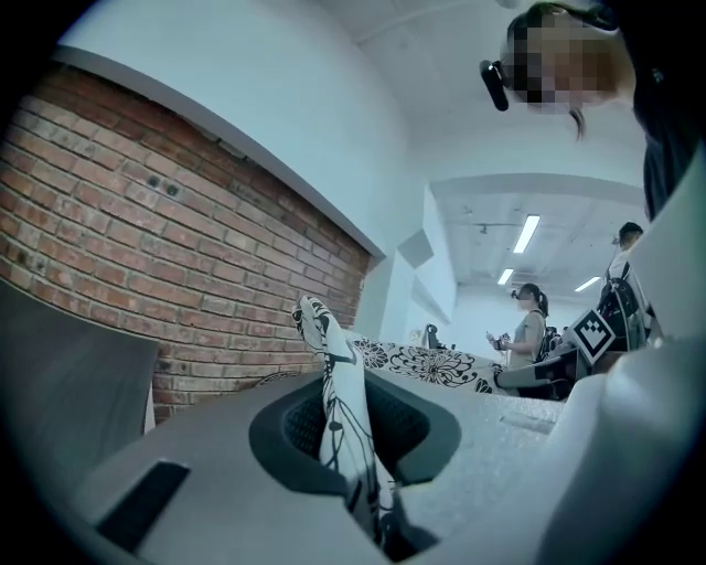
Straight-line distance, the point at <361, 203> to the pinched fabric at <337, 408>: 72.2 cm.
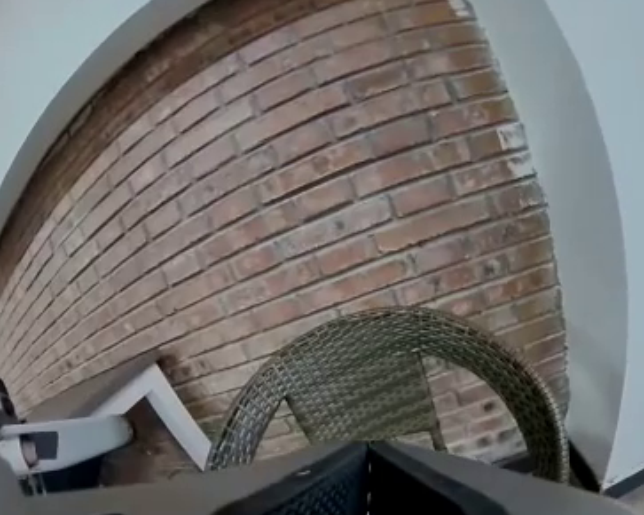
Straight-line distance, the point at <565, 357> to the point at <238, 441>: 74.9 cm.
